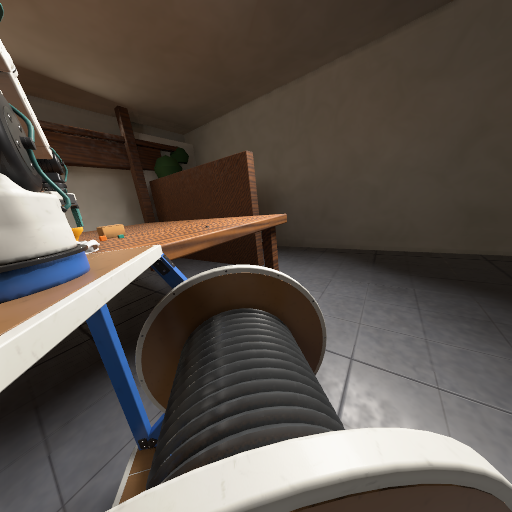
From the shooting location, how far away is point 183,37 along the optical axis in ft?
6.51

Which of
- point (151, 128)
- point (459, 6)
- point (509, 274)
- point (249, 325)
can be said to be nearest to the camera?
point (249, 325)

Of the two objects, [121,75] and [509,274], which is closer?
[509,274]

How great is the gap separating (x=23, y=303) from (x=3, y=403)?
5.270 ft

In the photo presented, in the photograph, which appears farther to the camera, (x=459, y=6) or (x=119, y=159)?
(x=119, y=159)

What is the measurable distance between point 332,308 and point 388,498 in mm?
1562

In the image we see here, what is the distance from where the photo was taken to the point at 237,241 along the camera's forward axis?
2.81m

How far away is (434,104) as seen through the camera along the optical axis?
2.18 meters

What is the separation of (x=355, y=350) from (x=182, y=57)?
11.443 feet

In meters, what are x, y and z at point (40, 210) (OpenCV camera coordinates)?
(-0.278, -0.059, 0.241)

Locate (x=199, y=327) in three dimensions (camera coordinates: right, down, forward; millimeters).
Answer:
(-150, 190, 494)

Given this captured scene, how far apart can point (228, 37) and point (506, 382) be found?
3.52m

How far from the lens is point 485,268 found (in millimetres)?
1945

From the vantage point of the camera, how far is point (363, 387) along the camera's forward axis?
0.90m

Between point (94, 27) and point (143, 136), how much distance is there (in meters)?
1.86

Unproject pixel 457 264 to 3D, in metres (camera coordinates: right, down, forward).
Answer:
(2.280, 0.096, 2.111)

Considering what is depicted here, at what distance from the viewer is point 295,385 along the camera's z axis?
1.011 ft

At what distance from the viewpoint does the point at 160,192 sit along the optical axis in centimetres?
356.5

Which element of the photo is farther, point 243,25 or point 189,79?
point 189,79

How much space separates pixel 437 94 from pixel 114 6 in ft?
11.07

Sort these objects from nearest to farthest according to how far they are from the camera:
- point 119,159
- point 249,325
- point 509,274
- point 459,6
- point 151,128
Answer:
point 249,325 < point 509,274 < point 459,6 < point 119,159 < point 151,128

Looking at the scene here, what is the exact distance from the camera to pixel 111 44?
6.471ft

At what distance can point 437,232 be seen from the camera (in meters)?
2.48
